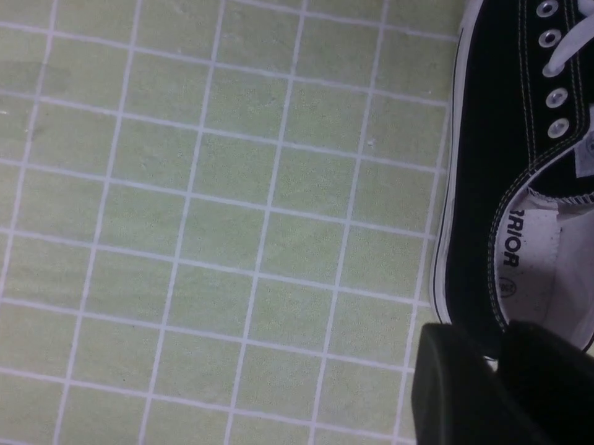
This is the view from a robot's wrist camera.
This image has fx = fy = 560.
Query: Where along the depth axis is point (219, 275), counting from the camera, in cm? Return JSON.
Result: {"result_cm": 34.1}
Query: Depth to point (391, 334), please. Use cm. Return JSON.
Result: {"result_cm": 34.5}
Query: What depth does the camera see point (43, 209) at, in cm? Return JSON.
Result: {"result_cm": 33.6}
Query: Distance from camera: which is greater, point (460, 346) or point (505, 172)? Return JSON.
Result: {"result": "point (505, 172)"}
Query: For the log: distance between point (388, 141) and point (505, 172), in cm? Return JSON.
Result: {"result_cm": 8.5}
Query: distance camera point (388, 141)
Use cm. Return JSON.
Result: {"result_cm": 35.4}
Query: Camera distance of point (258, 332), in cm? Return JSON.
Result: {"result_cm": 34.0}
